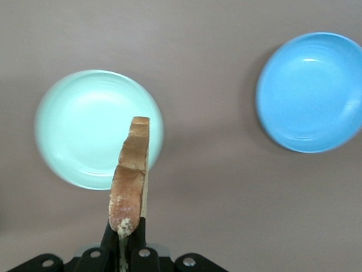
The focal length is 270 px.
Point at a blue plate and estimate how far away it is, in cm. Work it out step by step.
Location: (310, 92)
Opposite edges: (309, 33), (309, 153)
Span in the image = 153 - 33 = 120 px
Real span ≈ 19.9 cm
Distance from the camera = focal length · real span / span in the image = 270 · 19.9 / 120 = 44.8 cm
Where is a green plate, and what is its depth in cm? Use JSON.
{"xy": [85, 128], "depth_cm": 46.7}
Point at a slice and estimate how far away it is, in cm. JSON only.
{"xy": [130, 180], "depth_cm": 14.1}
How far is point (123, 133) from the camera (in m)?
0.47
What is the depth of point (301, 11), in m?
0.45
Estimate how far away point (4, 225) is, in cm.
49.7
